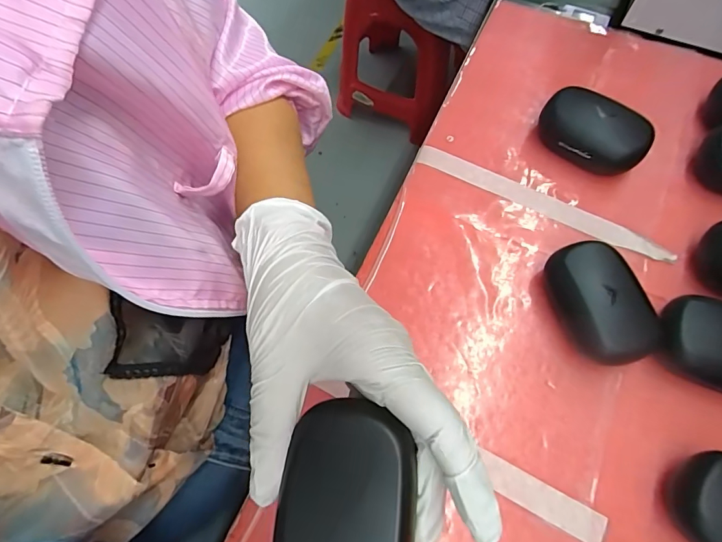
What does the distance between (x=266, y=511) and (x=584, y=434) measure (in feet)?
0.705

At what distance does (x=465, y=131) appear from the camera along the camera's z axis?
37.6cm

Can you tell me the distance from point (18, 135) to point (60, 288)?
0.072m

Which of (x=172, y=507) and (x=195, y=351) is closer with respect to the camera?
(x=195, y=351)

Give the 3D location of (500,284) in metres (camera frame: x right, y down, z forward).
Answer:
(0.106, 0.010, 0.319)

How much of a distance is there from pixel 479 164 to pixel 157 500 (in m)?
0.344

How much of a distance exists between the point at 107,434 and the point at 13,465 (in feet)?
0.110

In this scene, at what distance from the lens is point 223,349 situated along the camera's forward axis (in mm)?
274

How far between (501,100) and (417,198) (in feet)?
0.437

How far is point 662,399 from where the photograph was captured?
0.285m

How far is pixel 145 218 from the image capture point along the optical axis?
0.205 meters

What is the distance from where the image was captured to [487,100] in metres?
0.391

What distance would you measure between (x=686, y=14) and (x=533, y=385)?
37.6 centimetres

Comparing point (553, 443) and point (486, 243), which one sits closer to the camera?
point (553, 443)

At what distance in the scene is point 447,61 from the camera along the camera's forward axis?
977mm

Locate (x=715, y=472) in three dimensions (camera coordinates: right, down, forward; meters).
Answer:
(0.203, 0.115, 0.240)

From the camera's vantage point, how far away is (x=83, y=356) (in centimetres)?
16.3

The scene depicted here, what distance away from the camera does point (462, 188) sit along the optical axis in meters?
0.353

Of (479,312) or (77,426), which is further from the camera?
(479,312)

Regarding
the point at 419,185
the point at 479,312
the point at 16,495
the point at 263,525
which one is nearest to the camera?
the point at 16,495

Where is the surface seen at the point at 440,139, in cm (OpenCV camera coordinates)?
(7.1, -11.8, 37.5)

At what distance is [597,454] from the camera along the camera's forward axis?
27.3 centimetres

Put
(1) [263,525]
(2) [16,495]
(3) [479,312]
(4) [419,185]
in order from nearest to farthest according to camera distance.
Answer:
(2) [16,495], (1) [263,525], (3) [479,312], (4) [419,185]
